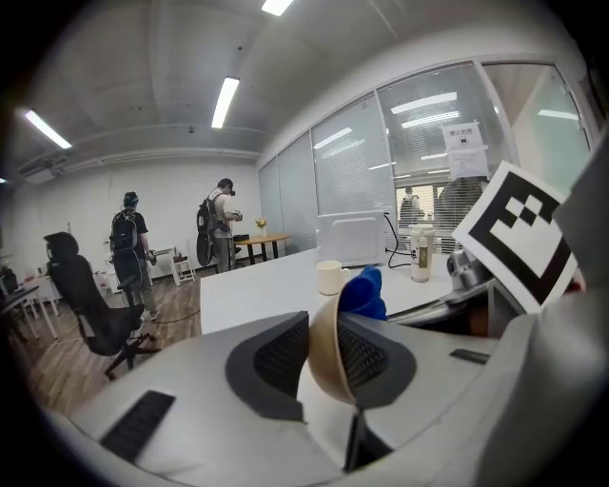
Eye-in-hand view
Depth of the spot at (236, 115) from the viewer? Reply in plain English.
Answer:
Seen from the camera, the spot at (236, 115) lies at a depth of 2.28 m.
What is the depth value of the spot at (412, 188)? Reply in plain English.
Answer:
The spot at (412, 188) lies at roughly 1.14 m from the camera.
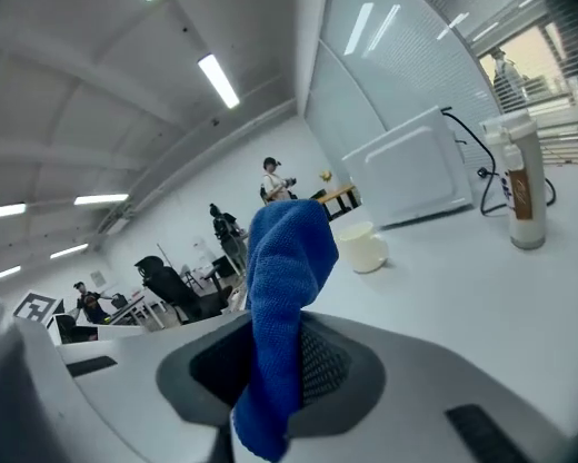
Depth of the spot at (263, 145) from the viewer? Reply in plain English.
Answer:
Seen from the camera, the spot at (263, 145) lies at a depth of 3.56 m.
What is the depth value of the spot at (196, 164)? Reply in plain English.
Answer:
The spot at (196, 164) lies at roughly 3.42 m from the camera.
